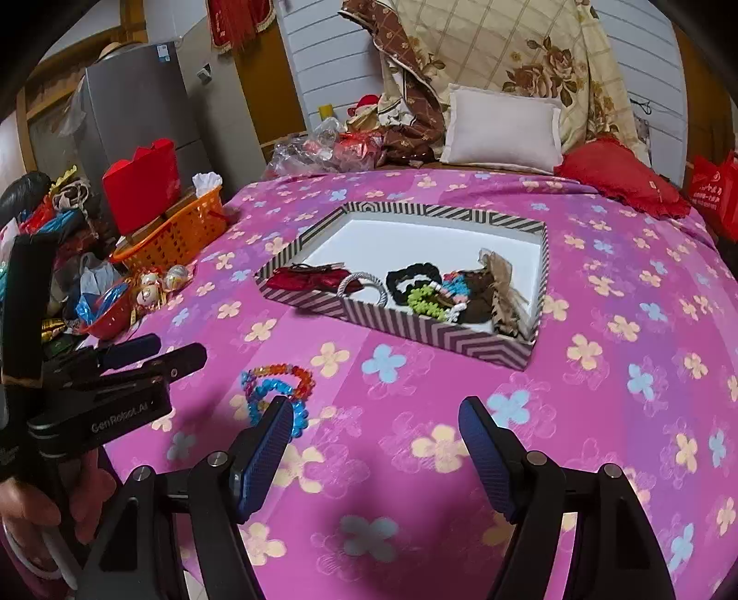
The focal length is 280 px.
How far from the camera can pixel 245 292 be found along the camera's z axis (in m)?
0.392

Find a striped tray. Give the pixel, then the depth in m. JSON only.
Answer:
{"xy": [437, 333], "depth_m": 0.237}

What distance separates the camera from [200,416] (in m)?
0.246

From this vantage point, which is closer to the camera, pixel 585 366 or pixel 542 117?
pixel 585 366

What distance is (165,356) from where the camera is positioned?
0.472ft

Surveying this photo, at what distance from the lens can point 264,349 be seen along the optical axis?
29.8 cm

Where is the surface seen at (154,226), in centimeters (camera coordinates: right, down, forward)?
(-46.7, -21.8, 45.1)

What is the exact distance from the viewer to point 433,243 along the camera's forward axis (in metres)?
0.378

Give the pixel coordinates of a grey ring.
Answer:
(361, 283)

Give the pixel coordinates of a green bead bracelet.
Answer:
(422, 303)

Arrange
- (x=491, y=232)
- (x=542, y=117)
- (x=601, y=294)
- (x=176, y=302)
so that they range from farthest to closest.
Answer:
1. (x=542, y=117)
2. (x=176, y=302)
3. (x=491, y=232)
4. (x=601, y=294)

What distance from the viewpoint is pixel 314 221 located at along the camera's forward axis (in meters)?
0.530

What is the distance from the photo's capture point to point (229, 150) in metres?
1.345

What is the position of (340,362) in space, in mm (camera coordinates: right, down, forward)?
(-29, 32, 265)

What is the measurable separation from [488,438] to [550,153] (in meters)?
0.955

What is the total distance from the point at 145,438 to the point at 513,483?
0.354 metres

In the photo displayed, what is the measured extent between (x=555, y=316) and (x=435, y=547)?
0.790 ft

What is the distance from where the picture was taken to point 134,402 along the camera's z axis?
9.5cm

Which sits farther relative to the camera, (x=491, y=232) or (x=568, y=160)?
(x=568, y=160)

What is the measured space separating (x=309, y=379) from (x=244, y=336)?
0.124 meters
